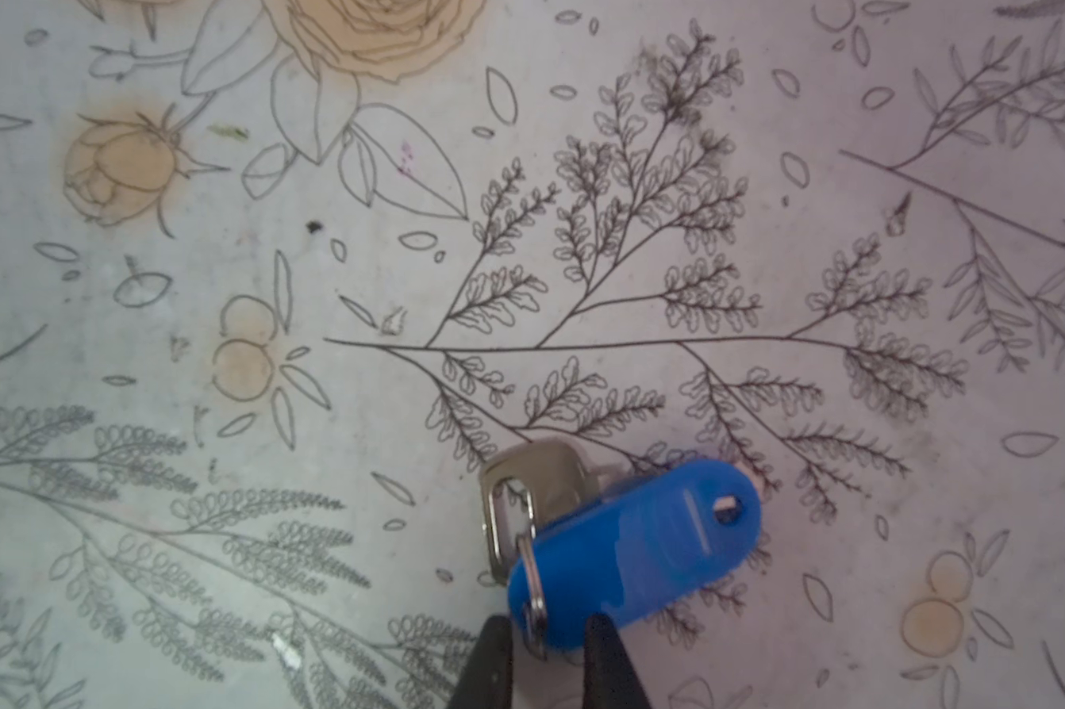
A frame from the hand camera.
- object length the blue tag located at (664, 534) (centimeters): 4.1
- the blue tag located at (664, 534) camera distance (centimeters): 9.3
